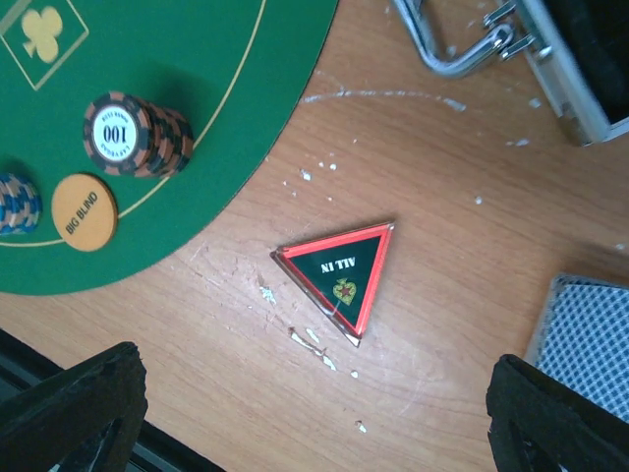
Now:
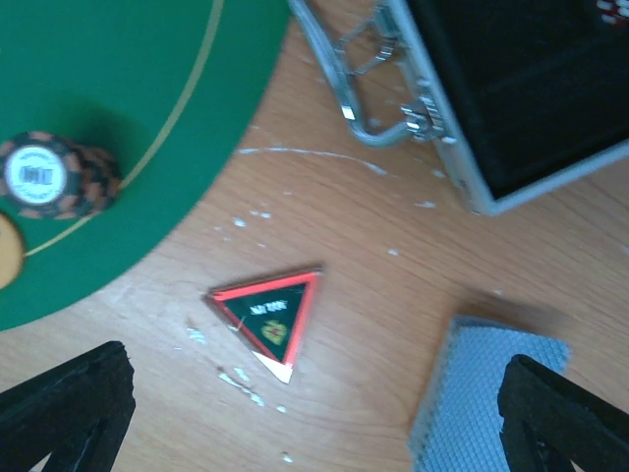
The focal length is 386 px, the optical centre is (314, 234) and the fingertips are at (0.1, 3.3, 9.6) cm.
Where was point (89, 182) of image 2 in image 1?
[160, 138]
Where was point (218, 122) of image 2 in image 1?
[282, 71]
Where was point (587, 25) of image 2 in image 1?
out of view
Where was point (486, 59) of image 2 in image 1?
out of view
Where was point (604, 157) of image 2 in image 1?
out of view
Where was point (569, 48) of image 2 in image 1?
out of view
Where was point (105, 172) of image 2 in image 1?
[176, 130]
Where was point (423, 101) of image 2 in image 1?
[509, 6]
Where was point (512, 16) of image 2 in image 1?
out of view
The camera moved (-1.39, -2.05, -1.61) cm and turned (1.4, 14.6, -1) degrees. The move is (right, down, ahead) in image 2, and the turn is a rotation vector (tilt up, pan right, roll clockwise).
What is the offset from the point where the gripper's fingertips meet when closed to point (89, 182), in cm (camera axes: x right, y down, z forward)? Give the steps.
In image 1: (160, 138)
Lens distortion: small
Without the rotation = (160, 138) rotated by (-1.4, -14.6, 1) degrees = (34, 130)
Shift in x = 34 - 89 = -55 px
Pixels from centre = 34 - 314 = -280 px
Depth = (focal length * move right - pixels from centre * move ahead) / shift = (386 * (-1.39) - (-280) * (-1.61)) / (-55) = (-536.54 - 450.8) / (-55) = -987.34 / (-55) = 18.0 cm
Right of the camera = (x - centre x) * depth / focal length = (89 - 314) * 18.0 / 386 = -10.5 cm
Down from the camera = (y - centre y) * depth / focal length = (182 - 234) * 18.0 / 386 = -2.4 cm
Offset = (right, down, depth) - fingertips = (-10.5, -2.4, 18.0) - (0.1, 3.3, 9.6) = (-10.6, -5.7, 8.4) cm
Between the fingers? no
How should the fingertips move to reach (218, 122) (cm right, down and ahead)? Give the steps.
In image 1: (282, 71)
Lens distortion: small
Without the rotation = (282, 71) rotated by (-1.4, -14.6, 1) degrees = (182, 72)
Shift in y = 72 - 122 = -50 px
Pixels from centre = 72 - 234 = -162 px
Depth = (focal length * move down - pixels from centre * move ahead) / shift = (386 * (-2.05) - (-162) * (-1.61)) / (-50) = (-791.3 - 260.82) / (-50) = -1052.12 / (-50) = 21.0 cm
Right of the camera = (x - centre x) * depth / focal length = (218 - 314) * 21.0 / 386 = -5.2 cm
Down from the camera = (y - centre y) * depth / focal length = (122 - 234) * 21.0 / 386 = -6.1 cm
Offset = (right, down, depth) - fingertips = (-5.2, -6.1, 21.0) - (0.1, 3.3, 9.6) = (-5.3, -9.4, 11.4) cm
Between the fingers? no
